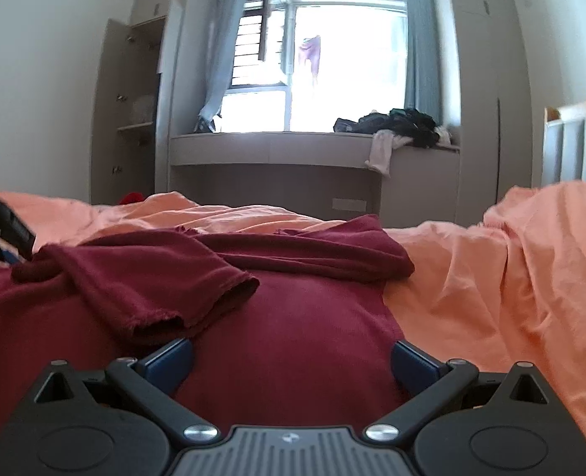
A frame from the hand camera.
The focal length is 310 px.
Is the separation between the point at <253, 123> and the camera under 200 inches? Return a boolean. true
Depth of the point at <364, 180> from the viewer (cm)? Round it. roughly 222 centimeters
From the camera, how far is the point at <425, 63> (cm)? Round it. roughly 193 centimeters
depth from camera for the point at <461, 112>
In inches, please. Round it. roughly 61 inches
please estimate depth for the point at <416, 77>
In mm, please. roughly 1994 millimeters
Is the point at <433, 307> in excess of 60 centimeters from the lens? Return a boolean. false
